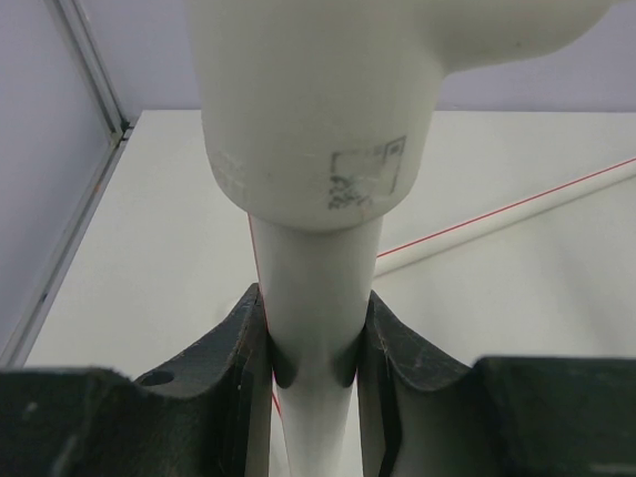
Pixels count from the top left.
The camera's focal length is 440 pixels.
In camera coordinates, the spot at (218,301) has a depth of 45.7 cm.
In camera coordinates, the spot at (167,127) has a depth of 65.3 cm.
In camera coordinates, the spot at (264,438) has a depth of 10.5 cm.
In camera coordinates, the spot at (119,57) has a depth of 62.3 cm.
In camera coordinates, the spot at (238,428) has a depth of 7.0 cm.
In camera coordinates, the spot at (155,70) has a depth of 63.6 cm.
